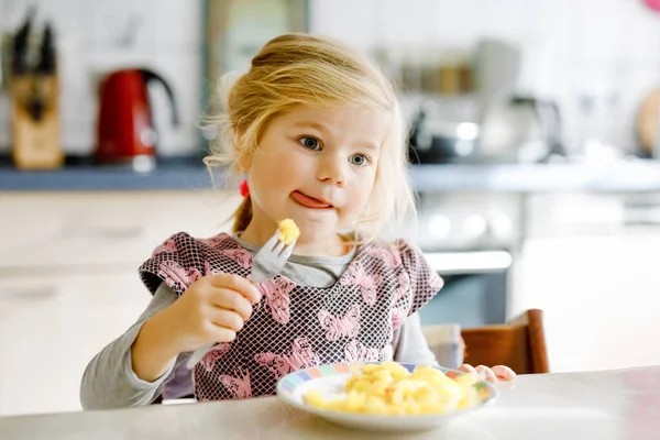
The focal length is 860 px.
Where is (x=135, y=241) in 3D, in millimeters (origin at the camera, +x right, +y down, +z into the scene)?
(-475, 52, 2113)

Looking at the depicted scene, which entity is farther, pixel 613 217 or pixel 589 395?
pixel 613 217

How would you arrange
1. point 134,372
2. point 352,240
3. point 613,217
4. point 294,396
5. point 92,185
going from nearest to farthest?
1. point 294,396
2. point 134,372
3. point 352,240
4. point 92,185
5. point 613,217

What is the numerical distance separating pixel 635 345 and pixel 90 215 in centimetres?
158

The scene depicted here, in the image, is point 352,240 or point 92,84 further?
point 92,84

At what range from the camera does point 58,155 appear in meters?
2.30

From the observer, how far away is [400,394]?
671 mm

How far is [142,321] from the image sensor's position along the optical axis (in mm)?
937

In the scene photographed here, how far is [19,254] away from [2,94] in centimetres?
68

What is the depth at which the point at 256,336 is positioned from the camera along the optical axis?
105 centimetres

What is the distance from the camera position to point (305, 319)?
106cm

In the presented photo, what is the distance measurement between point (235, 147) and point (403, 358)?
0.36 metres

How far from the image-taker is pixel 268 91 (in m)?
1.08

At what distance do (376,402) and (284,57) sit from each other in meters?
0.58

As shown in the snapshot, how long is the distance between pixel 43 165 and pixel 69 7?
592mm

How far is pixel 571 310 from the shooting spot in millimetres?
2451

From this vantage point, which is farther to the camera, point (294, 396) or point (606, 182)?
point (606, 182)

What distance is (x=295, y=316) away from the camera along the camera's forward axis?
1059 millimetres

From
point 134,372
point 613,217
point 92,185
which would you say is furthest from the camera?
point 613,217

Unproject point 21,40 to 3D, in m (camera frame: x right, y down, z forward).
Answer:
(-0.85, -0.50, 2.39)

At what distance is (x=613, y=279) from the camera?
8.11 feet

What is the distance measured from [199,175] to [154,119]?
60 centimetres

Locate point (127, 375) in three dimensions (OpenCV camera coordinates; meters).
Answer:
(-0.21, 0.16, 0.90)
